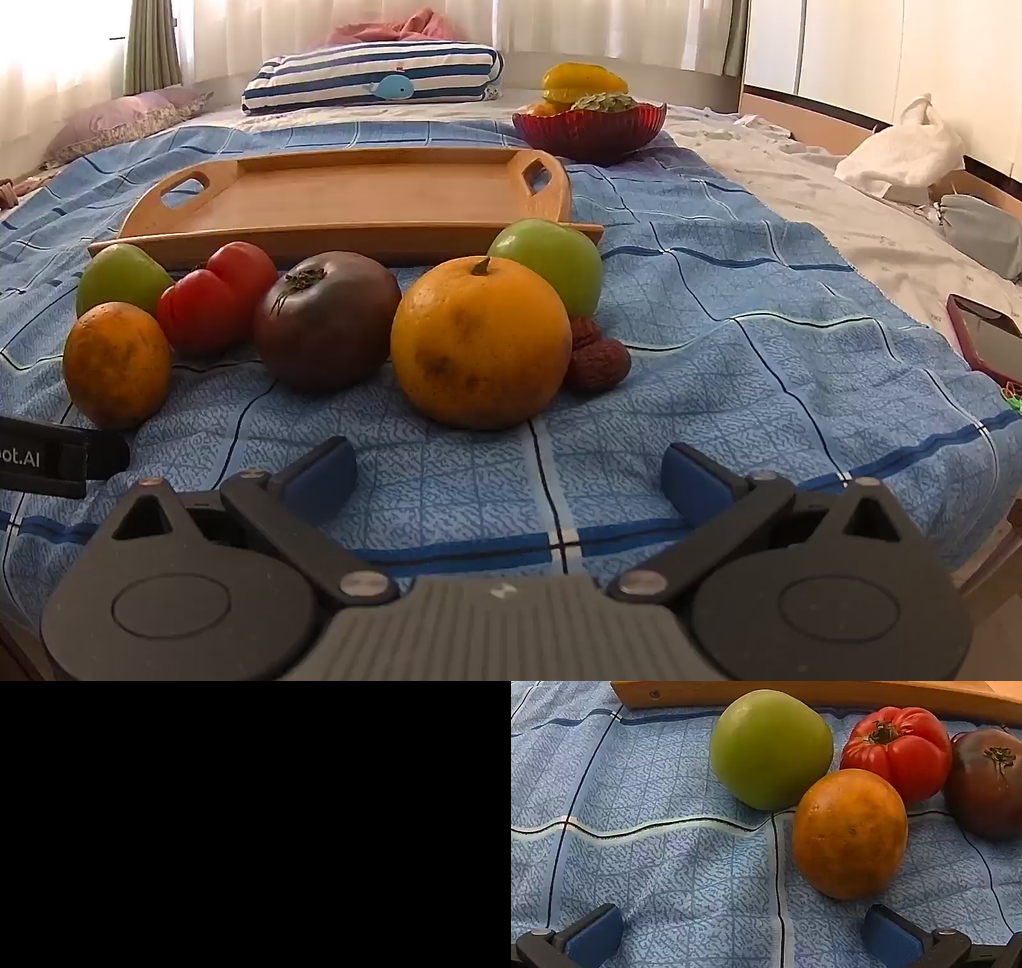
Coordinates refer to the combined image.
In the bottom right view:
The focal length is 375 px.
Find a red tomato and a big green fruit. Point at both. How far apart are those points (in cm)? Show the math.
Red tomato: pixel (900, 750), depth ≈ 16.2 cm
Big green fruit: pixel (770, 750), depth ≈ 16.2 cm
Gap in the image plane ≈ 6.1 cm
Depth gap = 16.2 − 16.2 = 0.0 cm
Straight-line distance = √(gap in the image plane² + depth gap²) = √(6.1² + 0.0²) = 6.1 cm
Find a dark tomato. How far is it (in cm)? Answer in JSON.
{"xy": [995, 782], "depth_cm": 15.6}
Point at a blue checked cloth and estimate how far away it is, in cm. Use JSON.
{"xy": [522, 805], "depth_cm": 18.0}
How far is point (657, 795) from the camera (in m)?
0.189
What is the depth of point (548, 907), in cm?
14.1
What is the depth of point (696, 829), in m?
0.169
